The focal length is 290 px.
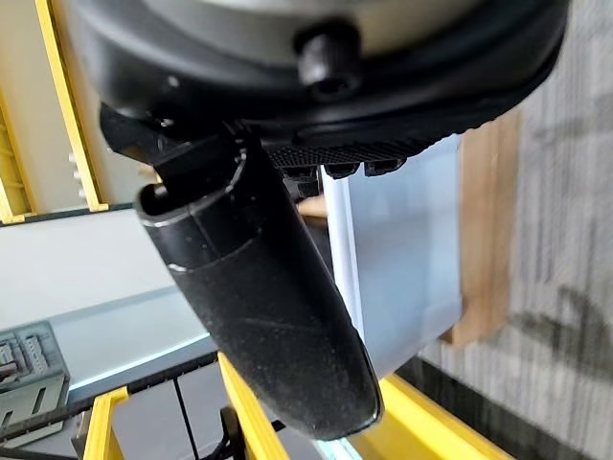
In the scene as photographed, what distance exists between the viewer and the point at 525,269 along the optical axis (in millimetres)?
568

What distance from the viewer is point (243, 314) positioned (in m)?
0.07

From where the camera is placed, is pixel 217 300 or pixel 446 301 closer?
pixel 217 300

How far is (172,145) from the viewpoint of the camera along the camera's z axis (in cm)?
6.1

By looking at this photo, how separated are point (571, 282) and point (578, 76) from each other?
1.092 ft

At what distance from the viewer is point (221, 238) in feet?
0.21

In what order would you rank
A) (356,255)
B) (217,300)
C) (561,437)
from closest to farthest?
(217,300), (356,255), (561,437)

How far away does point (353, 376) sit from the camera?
0.09 metres

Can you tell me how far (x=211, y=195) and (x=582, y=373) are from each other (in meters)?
0.75

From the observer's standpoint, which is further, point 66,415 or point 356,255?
point 66,415

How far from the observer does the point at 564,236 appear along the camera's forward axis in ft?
1.63

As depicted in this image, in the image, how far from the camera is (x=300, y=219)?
0.08 meters

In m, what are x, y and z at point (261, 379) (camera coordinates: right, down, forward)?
(-0.012, 0.040, 0.082)

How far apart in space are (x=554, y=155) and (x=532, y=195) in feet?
0.24

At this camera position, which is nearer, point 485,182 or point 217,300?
point 217,300

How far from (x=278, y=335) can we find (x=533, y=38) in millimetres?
80

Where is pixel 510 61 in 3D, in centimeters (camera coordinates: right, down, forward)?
(3.6, -3.1, 5.1)

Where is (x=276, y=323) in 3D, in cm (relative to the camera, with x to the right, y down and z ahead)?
(-0.7, 2.2, 7.5)

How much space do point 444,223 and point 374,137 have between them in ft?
1.38

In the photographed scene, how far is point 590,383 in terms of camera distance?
51.5 cm

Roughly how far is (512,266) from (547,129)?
25.9 cm

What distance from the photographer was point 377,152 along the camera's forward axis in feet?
0.28

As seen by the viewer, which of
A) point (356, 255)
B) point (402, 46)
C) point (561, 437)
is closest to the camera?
point (402, 46)
